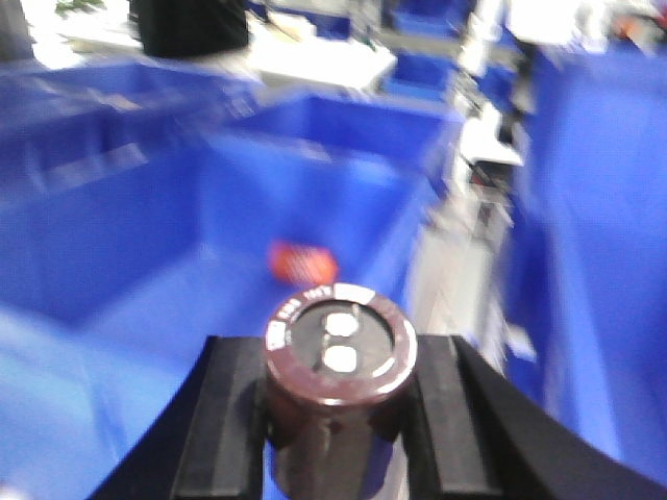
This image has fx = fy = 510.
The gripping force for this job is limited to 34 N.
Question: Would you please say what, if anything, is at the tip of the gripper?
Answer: A shiny, dark, rounded object

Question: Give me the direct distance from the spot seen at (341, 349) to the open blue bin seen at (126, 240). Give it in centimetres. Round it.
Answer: About 53 cm.

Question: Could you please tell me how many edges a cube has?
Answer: Twelve edges

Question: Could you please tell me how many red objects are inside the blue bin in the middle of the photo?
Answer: One red object

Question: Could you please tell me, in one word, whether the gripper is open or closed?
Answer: Closed

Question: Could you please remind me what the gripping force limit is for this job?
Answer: The gripping force limit is 34 N.

